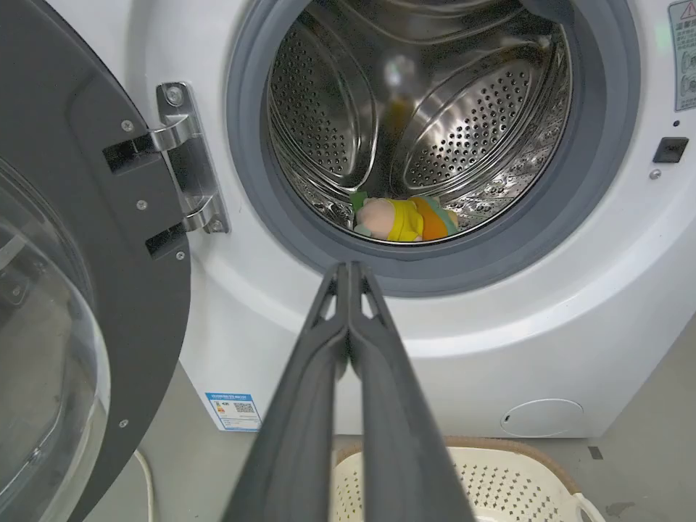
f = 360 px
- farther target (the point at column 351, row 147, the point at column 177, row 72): the point at column 351, row 147
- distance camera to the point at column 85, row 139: 8.8 inches
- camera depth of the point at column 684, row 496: 19.0 inches
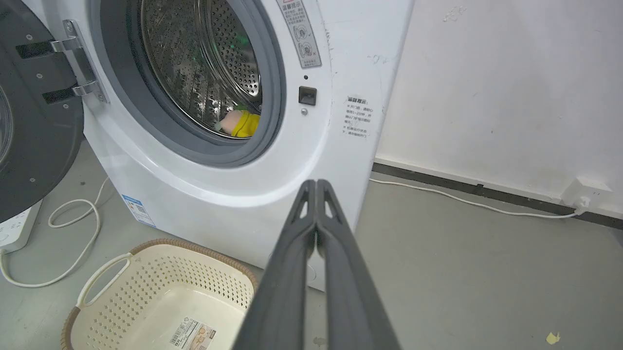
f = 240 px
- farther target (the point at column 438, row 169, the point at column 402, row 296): the point at column 438, row 169
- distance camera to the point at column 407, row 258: 26.1 inches
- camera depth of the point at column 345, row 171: 12.8 inches
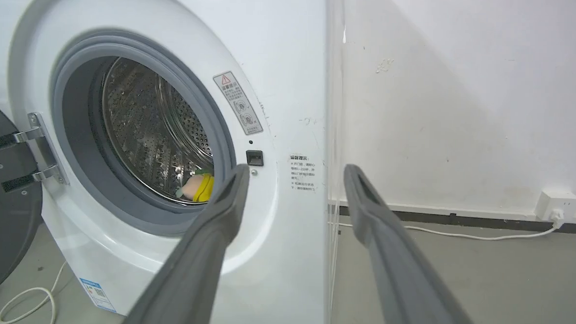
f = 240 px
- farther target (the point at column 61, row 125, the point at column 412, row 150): the point at column 412, row 150
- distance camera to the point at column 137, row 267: 18.7 inches
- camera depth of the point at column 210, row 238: 2.9 inches
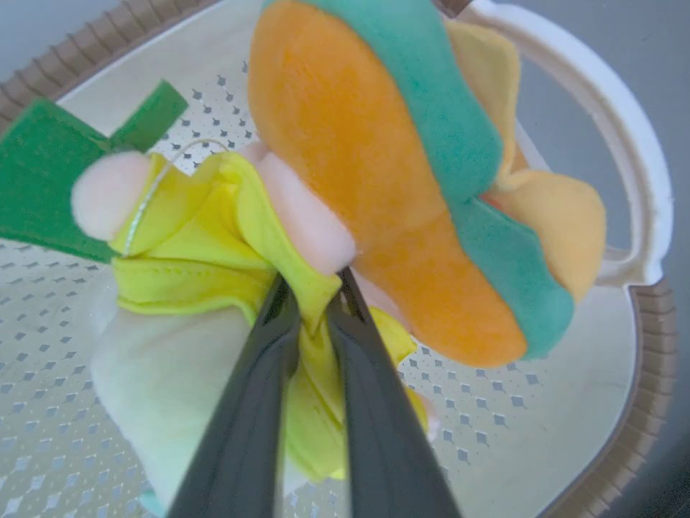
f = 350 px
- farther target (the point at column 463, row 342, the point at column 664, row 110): the point at column 664, row 110
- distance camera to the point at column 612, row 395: 5.7 inches
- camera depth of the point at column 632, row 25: 11.5 inches
